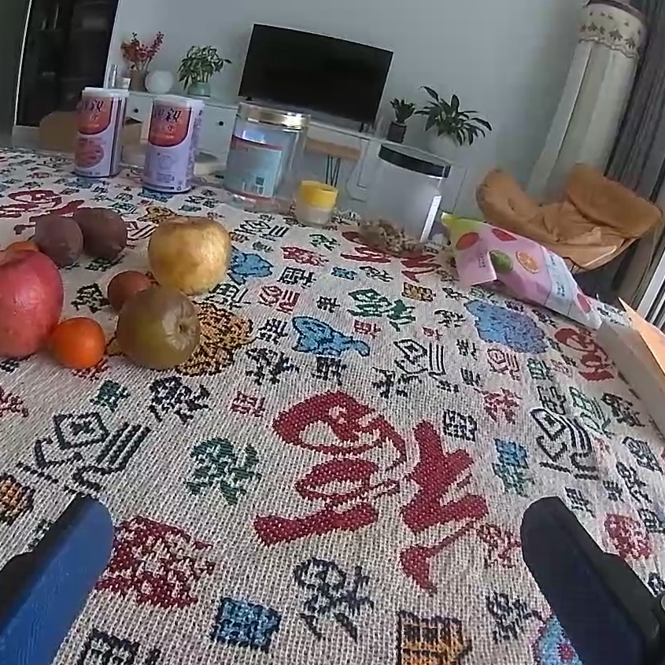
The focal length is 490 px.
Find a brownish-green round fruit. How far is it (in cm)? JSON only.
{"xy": [159, 329], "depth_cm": 25.4}
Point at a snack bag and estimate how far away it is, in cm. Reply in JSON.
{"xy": [522, 265], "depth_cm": 49.5}
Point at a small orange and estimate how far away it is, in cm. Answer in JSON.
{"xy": [76, 343], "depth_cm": 24.7}
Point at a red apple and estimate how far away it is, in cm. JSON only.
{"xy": [11, 293], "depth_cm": 22.0}
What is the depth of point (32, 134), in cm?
273.8
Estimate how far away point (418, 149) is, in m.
2.65
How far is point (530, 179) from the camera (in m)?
2.52
